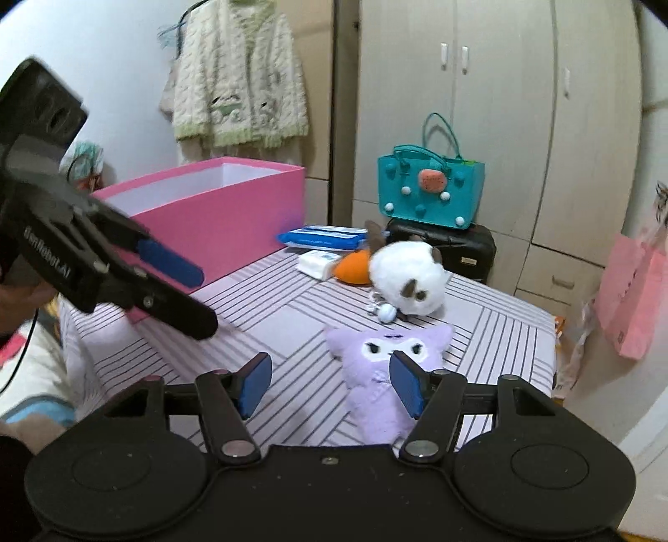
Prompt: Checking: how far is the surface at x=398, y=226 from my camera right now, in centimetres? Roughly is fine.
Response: 91

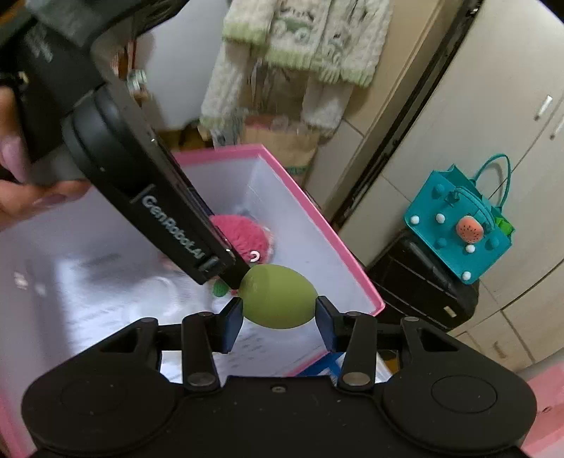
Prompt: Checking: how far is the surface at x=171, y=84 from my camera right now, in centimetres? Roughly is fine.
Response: 108

